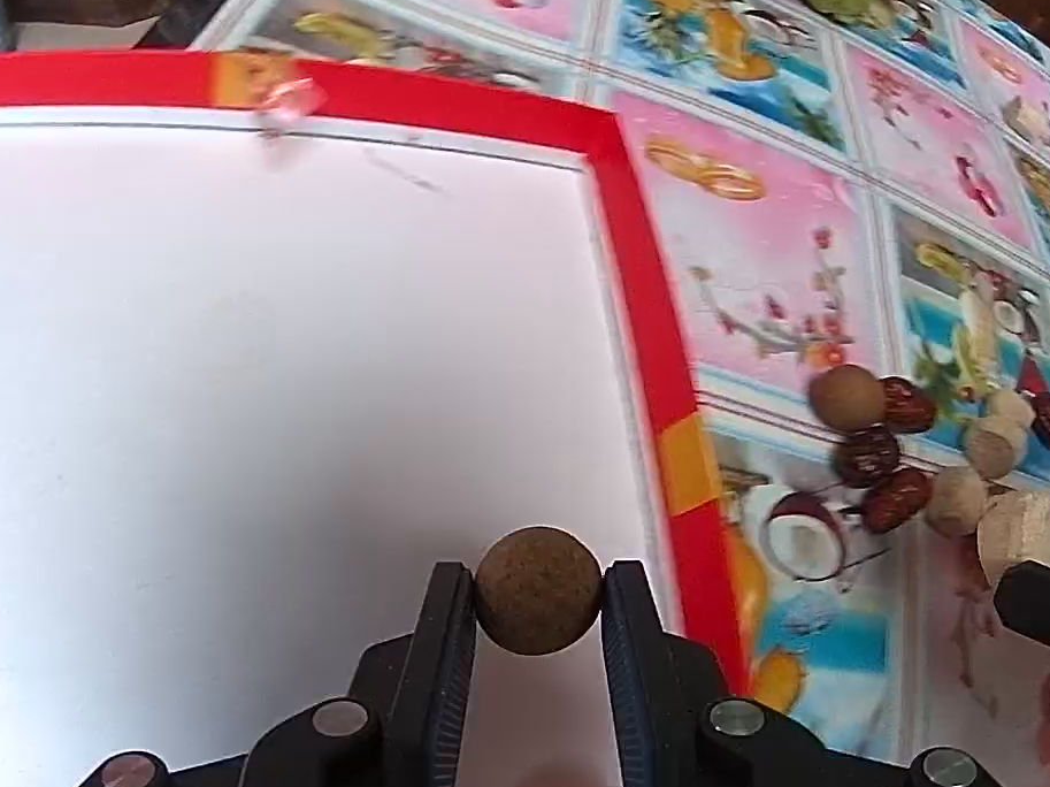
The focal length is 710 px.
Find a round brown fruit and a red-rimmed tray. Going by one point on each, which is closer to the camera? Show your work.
Round brown fruit: pixel (539, 591), depth ≈ 11.4 cm
Red-rimmed tray: pixel (641, 290), depth ≈ 21.2 cm
Depths: 11.4 < 21.2
Answer: round brown fruit
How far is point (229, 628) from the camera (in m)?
0.147
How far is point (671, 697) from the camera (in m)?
0.084
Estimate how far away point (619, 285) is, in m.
0.222
